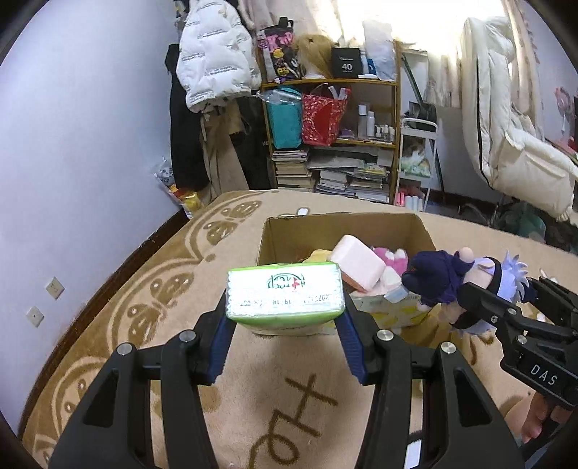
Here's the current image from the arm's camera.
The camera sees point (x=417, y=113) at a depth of 32 in.
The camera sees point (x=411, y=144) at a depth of 41 in.
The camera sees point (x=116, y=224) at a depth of 37 in.
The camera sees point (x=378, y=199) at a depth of 45 in.
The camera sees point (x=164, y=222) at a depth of 49 in.
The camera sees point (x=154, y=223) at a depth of 46 in.
